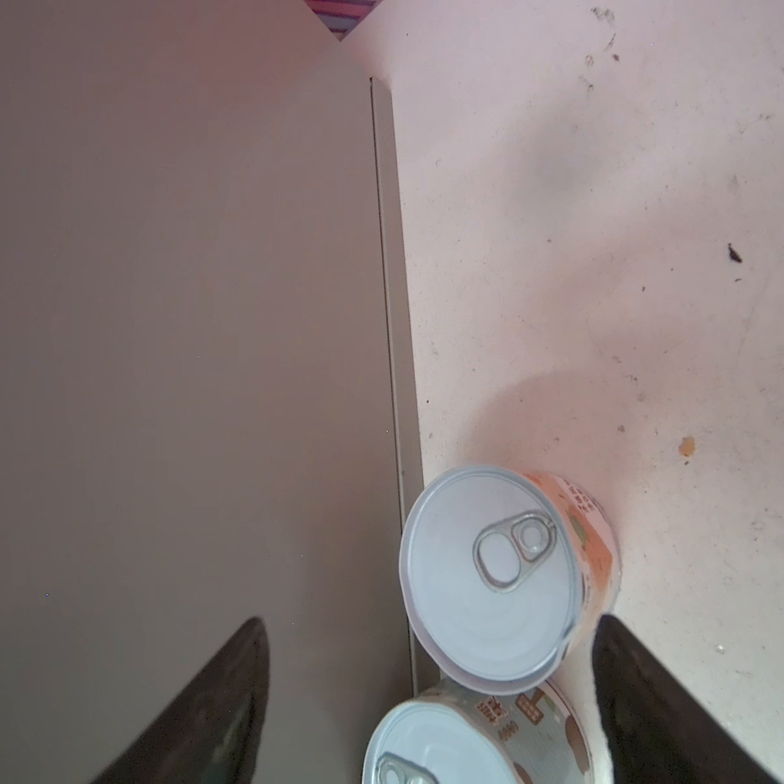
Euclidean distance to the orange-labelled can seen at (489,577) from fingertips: 7.5 cm
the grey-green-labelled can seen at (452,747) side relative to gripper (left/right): Right
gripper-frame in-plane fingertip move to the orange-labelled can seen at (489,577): 2.6 cm to the right, then 4.4 cm down
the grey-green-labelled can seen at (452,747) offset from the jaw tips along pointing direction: 2.7 cm
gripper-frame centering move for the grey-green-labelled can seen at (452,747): 1.2 cm to the right, then 9.5 cm down
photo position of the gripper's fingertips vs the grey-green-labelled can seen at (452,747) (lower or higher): Higher
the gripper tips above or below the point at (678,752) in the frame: Above
